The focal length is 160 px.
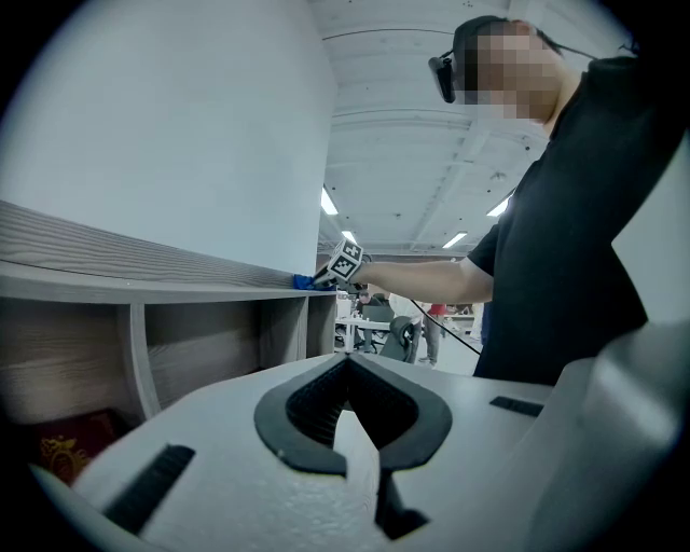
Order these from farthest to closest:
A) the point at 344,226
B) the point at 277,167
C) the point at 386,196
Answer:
the point at 344,226, the point at 386,196, the point at 277,167

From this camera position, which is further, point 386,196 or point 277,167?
point 386,196

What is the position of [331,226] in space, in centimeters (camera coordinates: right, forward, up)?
(-36.8, 389.8, 114.8)

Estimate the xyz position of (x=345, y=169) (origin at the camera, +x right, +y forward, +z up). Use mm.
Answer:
(-14, 2046, 1451)

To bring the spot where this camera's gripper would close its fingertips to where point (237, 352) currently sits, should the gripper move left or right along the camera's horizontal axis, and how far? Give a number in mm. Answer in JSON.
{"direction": "left", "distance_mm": 247}

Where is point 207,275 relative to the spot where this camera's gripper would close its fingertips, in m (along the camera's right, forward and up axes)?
(-0.256, 0.129, 0.050)

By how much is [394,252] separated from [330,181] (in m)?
2.886

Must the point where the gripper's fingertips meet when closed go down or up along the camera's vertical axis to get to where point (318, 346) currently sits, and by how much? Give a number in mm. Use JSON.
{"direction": "down", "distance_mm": 227}

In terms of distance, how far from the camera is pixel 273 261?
1.468 ft

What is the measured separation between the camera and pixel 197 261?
0.220m

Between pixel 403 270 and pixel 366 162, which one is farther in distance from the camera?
pixel 366 162

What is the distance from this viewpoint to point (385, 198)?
8.879 ft

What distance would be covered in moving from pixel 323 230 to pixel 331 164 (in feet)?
8.026

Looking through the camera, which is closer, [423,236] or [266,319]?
[266,319]

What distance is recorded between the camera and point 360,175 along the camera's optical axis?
2.141 meters

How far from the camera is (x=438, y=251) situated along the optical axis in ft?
14.517

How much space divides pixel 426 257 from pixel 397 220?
177.8cm

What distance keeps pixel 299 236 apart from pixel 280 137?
34.8cm

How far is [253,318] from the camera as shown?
1.169 feet

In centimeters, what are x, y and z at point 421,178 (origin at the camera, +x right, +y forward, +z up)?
(108.7, 205.8, 139.2)

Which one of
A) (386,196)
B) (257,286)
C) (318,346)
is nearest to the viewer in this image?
(257,286)

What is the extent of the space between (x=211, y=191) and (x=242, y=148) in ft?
0.462

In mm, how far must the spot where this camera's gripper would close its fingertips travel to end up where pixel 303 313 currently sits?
269

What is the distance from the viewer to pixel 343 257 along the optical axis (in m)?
0.407

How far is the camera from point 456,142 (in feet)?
4.286

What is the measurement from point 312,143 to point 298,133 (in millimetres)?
134

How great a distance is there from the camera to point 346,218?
358.1cm
